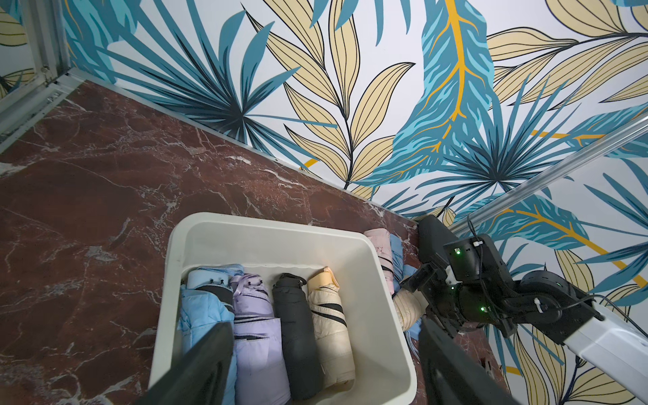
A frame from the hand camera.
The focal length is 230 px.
Q: The worktop near [88, 182] and the pale blue umbrella near [207, 312]: which is further from the camera?
A: the worktop
Q: Which sits in front relative to the camera, the storage box near [273, 241] or the cream umbrella near [329, 323]?
A: the storage box
